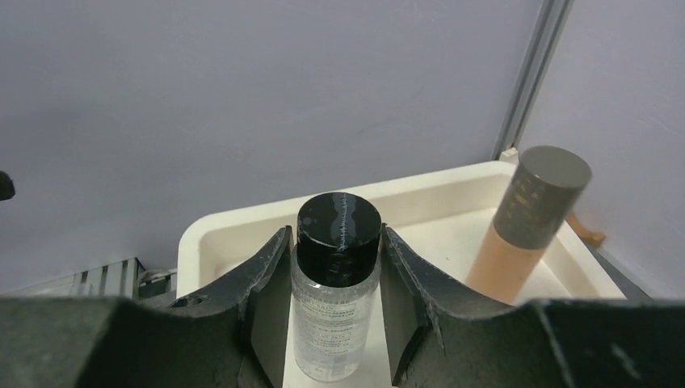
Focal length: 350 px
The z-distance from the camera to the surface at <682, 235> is 18.6 inches.
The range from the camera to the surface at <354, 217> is 4.7 inches.
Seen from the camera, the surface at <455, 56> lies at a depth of 21.4 inches.
